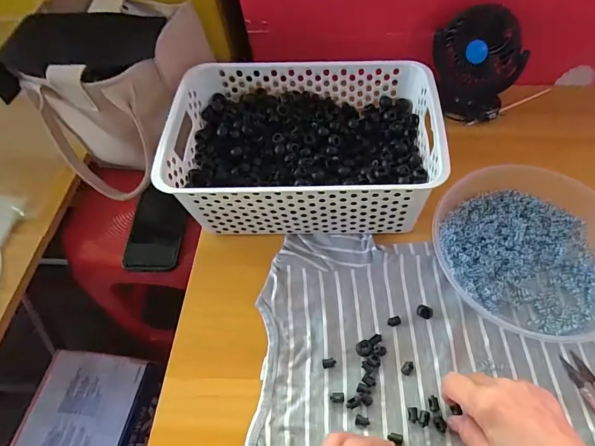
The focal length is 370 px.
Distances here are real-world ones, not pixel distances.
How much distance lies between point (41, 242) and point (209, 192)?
1.130ft

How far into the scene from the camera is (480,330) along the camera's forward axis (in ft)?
1.249

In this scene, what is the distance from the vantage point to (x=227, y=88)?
20.35 inches

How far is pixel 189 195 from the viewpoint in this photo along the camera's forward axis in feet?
1.311

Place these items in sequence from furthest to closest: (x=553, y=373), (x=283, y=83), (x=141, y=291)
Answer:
(x=141, y=291)
(x=283, y=83)
(x=553, y=373)

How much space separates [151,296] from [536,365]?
0.846 metres

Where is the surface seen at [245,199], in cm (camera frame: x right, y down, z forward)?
(-5.3, -2.4, 40.4)

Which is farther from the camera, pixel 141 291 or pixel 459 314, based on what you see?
pixel 141 291

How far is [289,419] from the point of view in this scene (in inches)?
14.08

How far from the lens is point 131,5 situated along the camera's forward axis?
555mm

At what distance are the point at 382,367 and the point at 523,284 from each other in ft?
0.626

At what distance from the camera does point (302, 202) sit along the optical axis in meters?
0.398

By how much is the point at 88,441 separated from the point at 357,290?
0.641m

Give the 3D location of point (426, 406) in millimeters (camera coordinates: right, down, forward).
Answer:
(130, 185, 346)

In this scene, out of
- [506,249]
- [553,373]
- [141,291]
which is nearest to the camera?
[553,373]

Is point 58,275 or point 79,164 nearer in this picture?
point 79,164

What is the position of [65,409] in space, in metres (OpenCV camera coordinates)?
(-0.447, 0.366, 0.742)

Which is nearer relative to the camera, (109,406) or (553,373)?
(553,373)

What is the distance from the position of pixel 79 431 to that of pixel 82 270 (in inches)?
13.27

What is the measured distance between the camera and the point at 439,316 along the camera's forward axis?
394 mm

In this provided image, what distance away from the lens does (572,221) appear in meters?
0.428

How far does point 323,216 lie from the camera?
16.54 inches

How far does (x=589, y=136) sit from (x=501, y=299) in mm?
371
